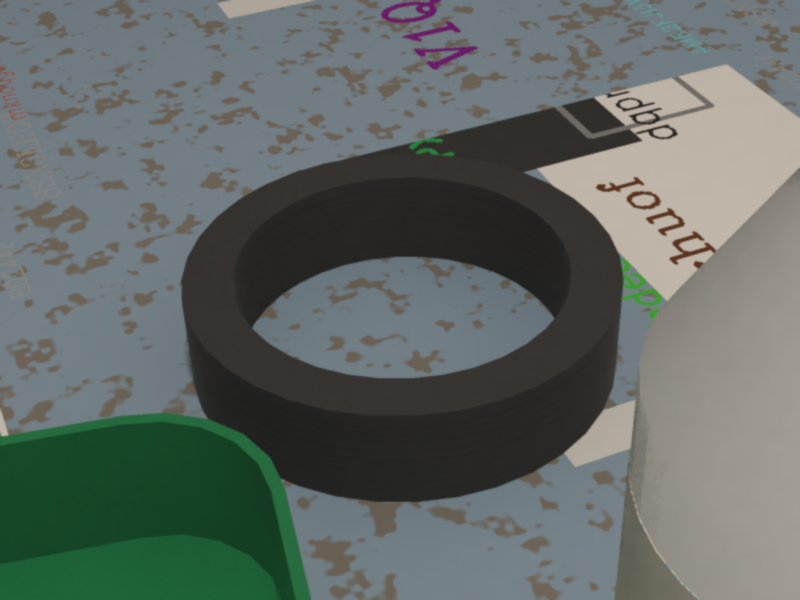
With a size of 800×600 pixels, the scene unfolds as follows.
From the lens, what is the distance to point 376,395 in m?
0.277

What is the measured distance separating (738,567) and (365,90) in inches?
11.90

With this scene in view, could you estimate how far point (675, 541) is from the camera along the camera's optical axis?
0.151m

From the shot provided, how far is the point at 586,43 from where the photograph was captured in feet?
1.469

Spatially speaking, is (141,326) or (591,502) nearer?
(591,502)

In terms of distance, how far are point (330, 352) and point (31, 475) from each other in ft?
0.285

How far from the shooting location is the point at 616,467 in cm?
29.3

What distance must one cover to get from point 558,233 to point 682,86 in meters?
0.124

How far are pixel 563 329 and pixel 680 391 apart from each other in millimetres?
145

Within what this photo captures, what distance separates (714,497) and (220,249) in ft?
0.640

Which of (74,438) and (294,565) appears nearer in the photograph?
(294,565)

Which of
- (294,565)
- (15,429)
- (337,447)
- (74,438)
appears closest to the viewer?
(294,565)

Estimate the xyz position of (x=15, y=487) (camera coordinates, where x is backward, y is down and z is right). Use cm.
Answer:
(-26.2, 3.5, -7.2)

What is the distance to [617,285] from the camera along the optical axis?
0.998 feet

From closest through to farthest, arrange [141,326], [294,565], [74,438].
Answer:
[294,565] < [74,438] < [141,326]

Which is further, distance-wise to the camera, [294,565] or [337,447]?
[337,447]

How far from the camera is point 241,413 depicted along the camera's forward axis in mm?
290

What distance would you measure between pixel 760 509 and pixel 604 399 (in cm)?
16.9

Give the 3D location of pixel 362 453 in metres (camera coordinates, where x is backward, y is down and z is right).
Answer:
(-0.280, 0.031, -0.008)

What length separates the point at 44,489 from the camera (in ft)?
0.865

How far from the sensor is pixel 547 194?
1.096 ft

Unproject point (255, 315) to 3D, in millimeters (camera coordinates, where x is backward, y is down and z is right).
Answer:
(-335, 4, -35)

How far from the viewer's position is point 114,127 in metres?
0.413
